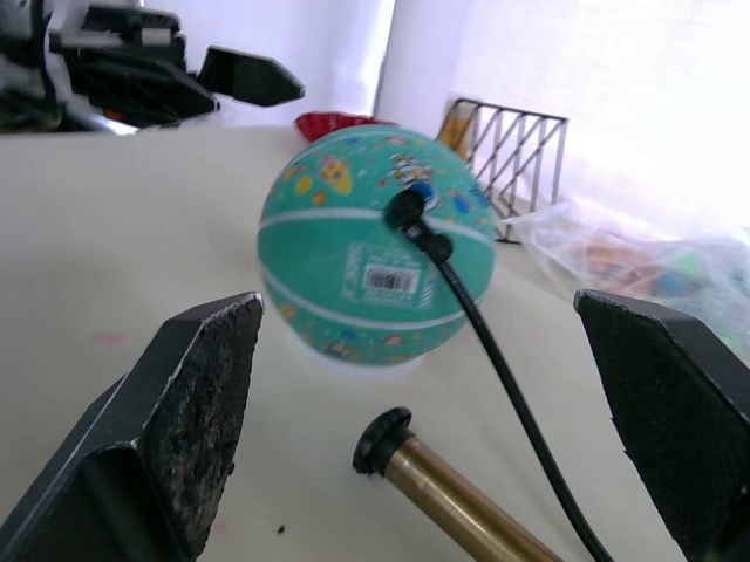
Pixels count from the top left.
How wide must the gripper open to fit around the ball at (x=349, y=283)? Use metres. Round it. Approximately 0.16 m
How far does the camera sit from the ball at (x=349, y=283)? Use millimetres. Approximately 281 mm
